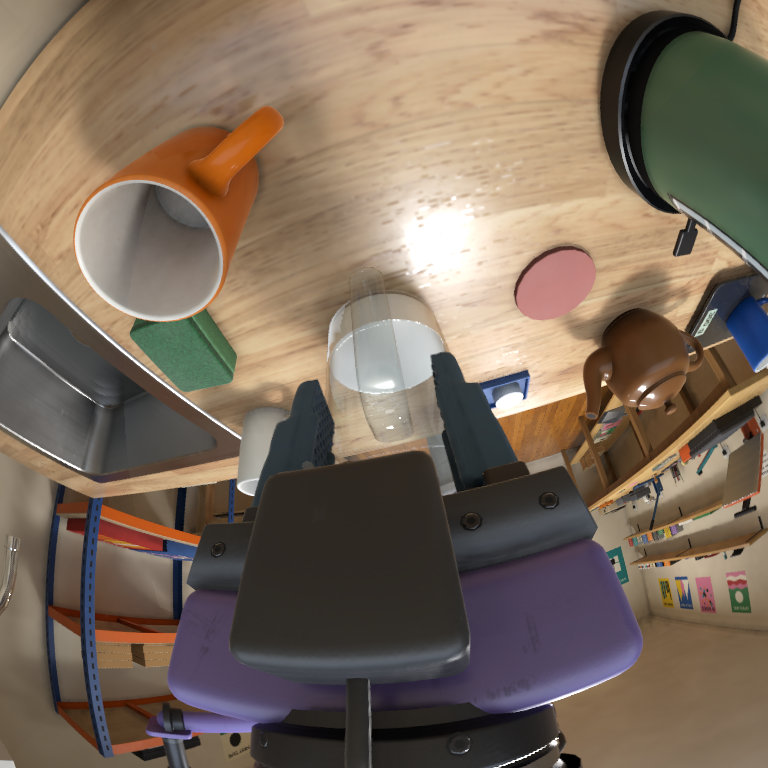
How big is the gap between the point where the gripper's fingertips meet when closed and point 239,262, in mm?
158

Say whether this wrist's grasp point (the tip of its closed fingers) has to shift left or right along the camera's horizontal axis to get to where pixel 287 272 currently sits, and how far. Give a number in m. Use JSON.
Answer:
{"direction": "left", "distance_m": 0.073}

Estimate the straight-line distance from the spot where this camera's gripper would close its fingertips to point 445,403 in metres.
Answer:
0.048

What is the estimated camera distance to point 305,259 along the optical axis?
0.233 metres

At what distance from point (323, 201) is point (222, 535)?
203 millimetres

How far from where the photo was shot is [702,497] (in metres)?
1.655

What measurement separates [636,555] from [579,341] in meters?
4.252

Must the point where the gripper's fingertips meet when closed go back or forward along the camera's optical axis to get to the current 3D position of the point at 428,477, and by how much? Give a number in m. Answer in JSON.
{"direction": "back", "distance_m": 0.108}

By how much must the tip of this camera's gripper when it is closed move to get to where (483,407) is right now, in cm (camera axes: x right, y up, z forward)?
(3.6, -0.5, -4.9)

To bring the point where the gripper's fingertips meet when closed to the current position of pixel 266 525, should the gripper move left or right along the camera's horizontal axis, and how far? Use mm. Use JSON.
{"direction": "left", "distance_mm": 17}

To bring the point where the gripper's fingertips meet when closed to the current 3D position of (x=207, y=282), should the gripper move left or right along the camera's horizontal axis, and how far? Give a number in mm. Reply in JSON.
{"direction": "left", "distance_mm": 88}

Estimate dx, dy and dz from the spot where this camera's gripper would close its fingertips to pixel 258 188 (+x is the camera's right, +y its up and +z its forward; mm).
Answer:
(-79, 130, 21)

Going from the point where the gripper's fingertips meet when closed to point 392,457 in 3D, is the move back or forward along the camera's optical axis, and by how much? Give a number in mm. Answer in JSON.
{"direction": "back", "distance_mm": 103}

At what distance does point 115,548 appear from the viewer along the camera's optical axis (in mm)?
1028

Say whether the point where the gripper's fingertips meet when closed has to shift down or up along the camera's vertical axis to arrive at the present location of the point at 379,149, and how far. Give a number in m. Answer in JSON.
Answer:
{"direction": "up", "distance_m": 0.149}

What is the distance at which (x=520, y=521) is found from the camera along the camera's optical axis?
0.198 ft

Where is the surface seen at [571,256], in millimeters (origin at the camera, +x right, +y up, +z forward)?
(165, 112, 245)

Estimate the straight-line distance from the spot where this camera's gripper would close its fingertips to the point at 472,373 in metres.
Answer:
0.254

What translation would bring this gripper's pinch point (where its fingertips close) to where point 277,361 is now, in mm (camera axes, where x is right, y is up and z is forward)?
(-106, 26, 166)

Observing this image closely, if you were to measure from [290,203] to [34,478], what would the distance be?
1.512 meters
